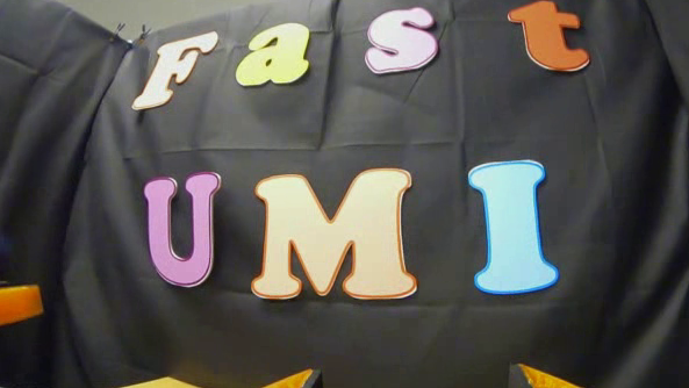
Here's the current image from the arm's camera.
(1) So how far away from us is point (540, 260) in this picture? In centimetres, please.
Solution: approx. 62 centimetres
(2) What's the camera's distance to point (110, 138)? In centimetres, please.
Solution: approx. 107 centimetres
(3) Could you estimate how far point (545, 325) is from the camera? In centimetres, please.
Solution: approx. 59 centimetres
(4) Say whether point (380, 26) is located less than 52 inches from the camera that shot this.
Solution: yep
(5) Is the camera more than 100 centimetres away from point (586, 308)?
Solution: nope
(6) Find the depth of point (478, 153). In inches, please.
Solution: approx. 29 inches
